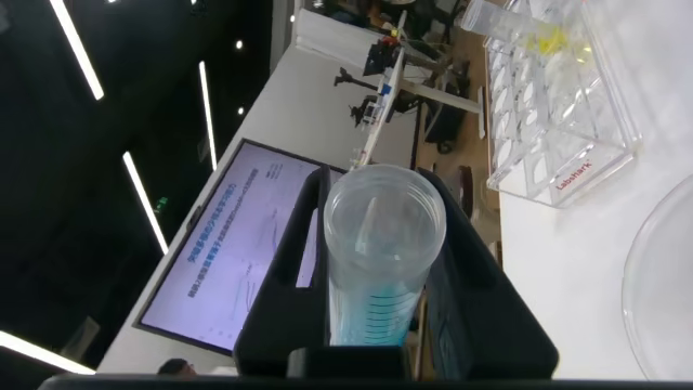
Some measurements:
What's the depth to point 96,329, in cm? 422.2 cm
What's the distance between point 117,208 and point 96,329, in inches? 62.7 in
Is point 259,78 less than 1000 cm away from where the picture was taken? Yes
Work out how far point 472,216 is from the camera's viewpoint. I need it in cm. 117.9 cm
